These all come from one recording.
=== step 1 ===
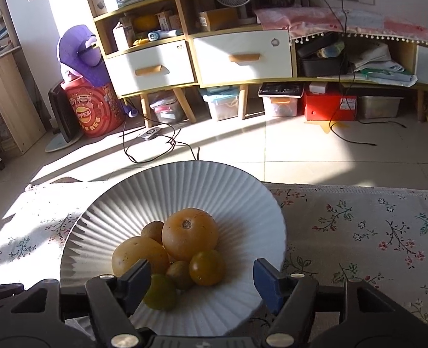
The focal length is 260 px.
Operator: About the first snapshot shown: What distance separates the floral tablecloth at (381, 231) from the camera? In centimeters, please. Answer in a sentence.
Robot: The camera is 22.3 centimetres from the floral tablecloth at (381, 231).
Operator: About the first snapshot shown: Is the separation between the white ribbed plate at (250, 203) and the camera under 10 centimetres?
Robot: No.
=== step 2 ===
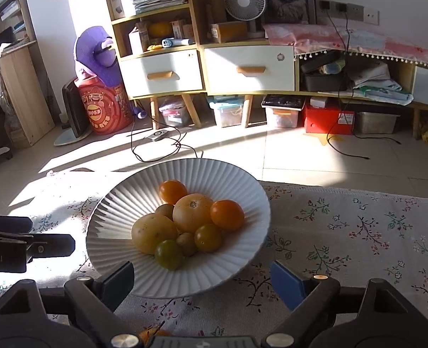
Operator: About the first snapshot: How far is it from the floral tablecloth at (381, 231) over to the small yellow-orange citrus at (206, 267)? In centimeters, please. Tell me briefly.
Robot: 18.0 centimetres
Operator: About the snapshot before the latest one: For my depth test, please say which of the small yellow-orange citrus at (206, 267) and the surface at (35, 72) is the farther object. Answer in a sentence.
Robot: It would be the surface at (35, 72).
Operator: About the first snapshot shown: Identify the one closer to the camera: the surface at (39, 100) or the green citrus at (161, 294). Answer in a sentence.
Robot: The green citrus at (161, 294) is nearer the lens.
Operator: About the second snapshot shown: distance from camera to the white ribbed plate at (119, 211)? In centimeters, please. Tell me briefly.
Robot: Roughly 31.4 centimetres from the viewpoint.
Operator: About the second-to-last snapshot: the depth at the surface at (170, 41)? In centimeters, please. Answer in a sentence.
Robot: The depth is 92.5 centimetres.
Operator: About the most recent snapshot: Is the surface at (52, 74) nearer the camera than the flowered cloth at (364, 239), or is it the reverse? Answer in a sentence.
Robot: Pretty sure it's the flowered cloth at (364, 239).
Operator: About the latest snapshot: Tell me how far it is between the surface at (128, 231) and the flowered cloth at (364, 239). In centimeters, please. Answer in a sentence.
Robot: It's about 28.0 centimetres.
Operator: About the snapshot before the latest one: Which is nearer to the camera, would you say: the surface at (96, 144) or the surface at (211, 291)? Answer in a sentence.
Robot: The surface at (211, 291) is in front.
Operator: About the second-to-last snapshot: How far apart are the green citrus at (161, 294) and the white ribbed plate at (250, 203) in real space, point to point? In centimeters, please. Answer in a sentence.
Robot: They're about 11.5 centimetres apart.
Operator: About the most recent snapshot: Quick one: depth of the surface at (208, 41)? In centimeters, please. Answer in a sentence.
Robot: Its depth is about 100.3 centimetres.
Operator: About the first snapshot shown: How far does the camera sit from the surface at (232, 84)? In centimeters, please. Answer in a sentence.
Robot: It's roughly 102.0 centimetres from the lens.
